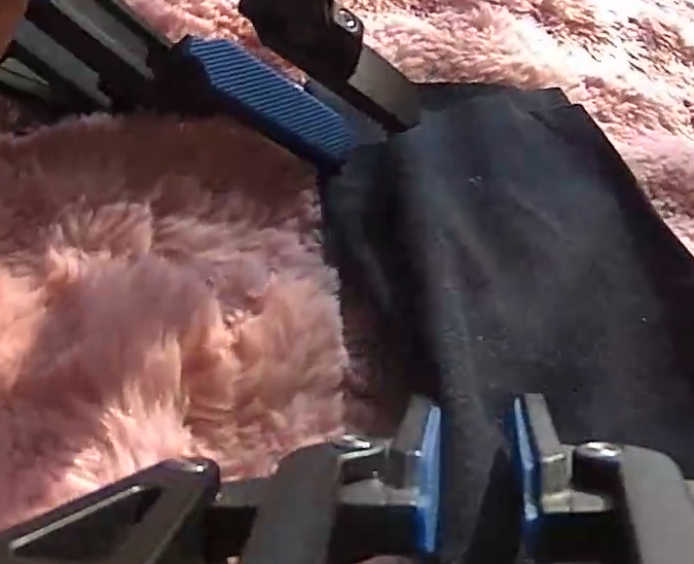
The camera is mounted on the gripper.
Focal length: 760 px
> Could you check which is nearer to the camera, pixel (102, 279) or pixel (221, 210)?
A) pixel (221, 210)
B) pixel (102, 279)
B
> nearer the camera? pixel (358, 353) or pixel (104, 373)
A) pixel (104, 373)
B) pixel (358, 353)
A
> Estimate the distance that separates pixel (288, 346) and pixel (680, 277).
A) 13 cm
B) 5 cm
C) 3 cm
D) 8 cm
A
